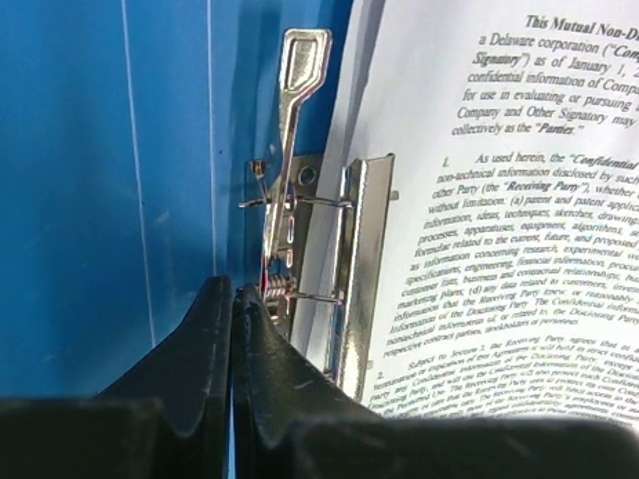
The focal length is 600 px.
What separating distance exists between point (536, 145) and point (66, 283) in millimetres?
118

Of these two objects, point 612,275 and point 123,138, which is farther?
point 612,275

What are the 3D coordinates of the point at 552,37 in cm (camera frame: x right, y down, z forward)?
(5.2, -4.5, 14.1)

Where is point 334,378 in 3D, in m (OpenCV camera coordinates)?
(0.003, 0.036, 0.159)

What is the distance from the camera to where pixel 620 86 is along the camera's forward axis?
6.24 inches

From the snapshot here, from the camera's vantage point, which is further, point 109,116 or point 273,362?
point 109,116

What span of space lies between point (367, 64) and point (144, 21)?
47mm

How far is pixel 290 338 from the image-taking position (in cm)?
15.5

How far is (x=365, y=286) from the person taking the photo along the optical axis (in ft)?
0.486

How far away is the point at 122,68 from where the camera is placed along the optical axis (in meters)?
0.112

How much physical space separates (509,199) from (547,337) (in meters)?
0.065

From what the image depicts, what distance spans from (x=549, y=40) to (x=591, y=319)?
0.346ft

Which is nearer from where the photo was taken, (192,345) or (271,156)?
(192,345)

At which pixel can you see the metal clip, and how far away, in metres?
(352, 262), 0.143 metres

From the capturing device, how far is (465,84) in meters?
0.139

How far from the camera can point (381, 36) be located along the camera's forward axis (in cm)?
12.3

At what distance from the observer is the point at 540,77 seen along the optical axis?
0.145m

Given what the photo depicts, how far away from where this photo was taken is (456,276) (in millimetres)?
174
